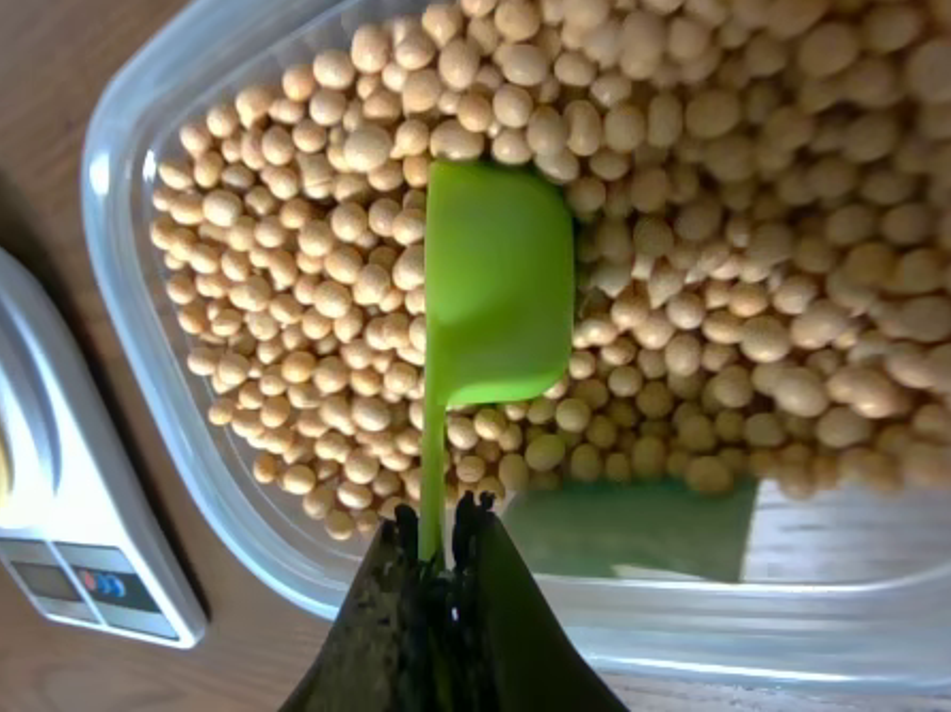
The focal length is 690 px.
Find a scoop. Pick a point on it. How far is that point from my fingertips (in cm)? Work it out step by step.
Where the fingertips would meet: pixel (418, 578), depth ≈ 9.5 cm
Scoop: pixel (500, 224), depth ≈ 10.7 cm
Ahead = object depth - fingertip depth = 10.7 - 9.5 = 1.2 cm
Right of the fingertips ≈ 1.3 cm
Down from the fingertips ≈ -5.0 cm
Straight-line distance = sqrt(ahead^2 + right^2 + down^2) = sqrt(1.2^2 + 1.3^2 + (-5.0)^2) = 5.3 cm
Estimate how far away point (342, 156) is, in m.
0.128
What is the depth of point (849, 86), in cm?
8.7
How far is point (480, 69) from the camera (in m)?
0.112
